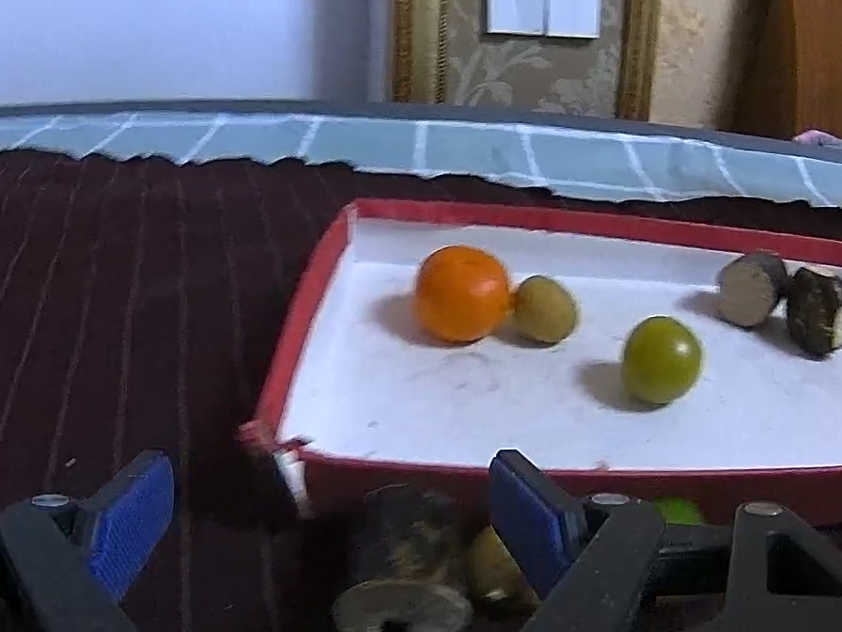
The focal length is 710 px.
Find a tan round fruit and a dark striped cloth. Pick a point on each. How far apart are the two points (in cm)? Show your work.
Tan round fruit: at (544, 311), depth ≈ 28.9 cm
Dark striped cloth: at (1, 324), depth ≈ 31.3 cm
Offset across the image ≈ 24.9 cm
Depth offset = 31.3 − 28.9 = 2.4 cm
Total distance = √(offset across the image² + depth offset²) = √(24.9² + 2.4²) = 25.0 cm
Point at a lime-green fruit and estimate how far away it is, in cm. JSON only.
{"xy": [659, 363], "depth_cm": 24.7}
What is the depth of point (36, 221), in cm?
41.7
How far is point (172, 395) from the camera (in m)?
0.27
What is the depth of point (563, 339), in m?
0.29
